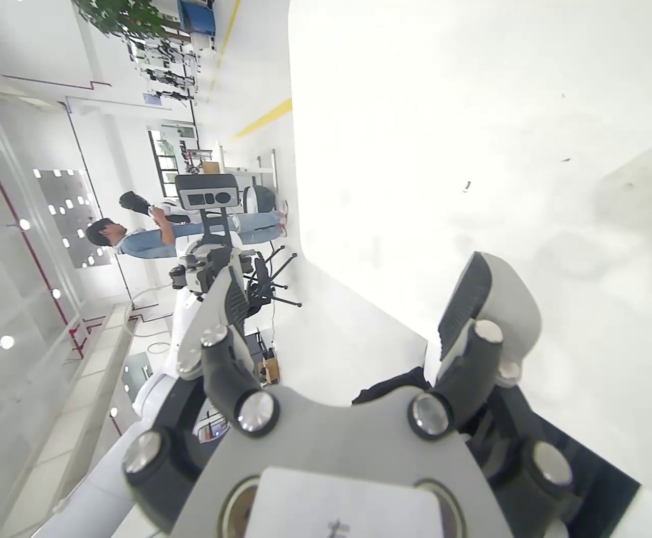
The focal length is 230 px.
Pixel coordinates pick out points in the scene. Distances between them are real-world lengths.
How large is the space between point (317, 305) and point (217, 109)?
478.5 centimetres

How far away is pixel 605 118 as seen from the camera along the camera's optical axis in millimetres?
152

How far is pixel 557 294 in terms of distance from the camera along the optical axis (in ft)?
0.62

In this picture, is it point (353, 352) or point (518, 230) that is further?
point (353, 352)

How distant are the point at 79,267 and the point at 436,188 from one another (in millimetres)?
7783

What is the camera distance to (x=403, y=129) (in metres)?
0.29

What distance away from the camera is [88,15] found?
3493 mm

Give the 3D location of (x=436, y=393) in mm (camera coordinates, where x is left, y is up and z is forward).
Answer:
(-24, -38, 61)

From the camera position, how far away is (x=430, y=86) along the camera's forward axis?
25.3 centimetres

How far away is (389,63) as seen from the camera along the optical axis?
295mm

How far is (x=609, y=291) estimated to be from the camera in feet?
0.54

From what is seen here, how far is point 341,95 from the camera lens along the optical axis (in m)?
0.39

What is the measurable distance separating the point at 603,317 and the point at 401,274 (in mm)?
203

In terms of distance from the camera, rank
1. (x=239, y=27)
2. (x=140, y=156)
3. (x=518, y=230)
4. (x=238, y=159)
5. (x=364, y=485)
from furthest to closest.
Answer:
(x=140, y=156)
(x=238, y=159)
(x=239, y=27)
(x=518, y=230)
(x=364, y=485)

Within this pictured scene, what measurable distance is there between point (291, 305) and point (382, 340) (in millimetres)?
1896

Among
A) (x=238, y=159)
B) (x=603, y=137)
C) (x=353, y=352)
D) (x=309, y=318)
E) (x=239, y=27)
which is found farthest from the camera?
(x=238, y=159)

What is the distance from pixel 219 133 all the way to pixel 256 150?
2.52 metres

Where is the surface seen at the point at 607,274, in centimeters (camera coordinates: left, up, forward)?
(-18.8, -1.7, 16.3)

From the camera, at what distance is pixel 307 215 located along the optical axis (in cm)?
59.0

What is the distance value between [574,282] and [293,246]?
268.0cm

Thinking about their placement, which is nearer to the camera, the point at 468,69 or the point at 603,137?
the point at 603,137

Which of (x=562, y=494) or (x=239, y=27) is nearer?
(x=562, y=494)

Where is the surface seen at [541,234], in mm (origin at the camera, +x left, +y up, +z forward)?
(-165, 14, 192)
